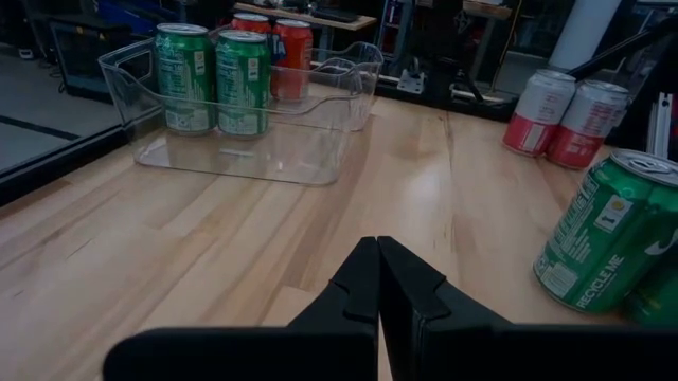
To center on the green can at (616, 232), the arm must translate right.
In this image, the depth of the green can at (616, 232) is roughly 235 millimeters.
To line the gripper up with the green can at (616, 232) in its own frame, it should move 180 millimeters right and 49 millimeters down.
